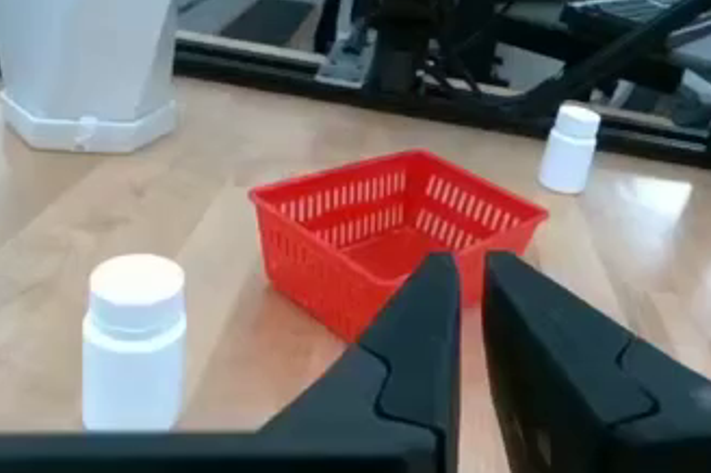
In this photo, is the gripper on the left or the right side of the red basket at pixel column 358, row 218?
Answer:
right
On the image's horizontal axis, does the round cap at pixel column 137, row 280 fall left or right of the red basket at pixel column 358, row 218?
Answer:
left
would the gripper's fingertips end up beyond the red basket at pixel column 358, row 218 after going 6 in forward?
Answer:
nope
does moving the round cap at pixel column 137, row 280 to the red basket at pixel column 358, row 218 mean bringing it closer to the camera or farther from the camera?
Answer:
farther
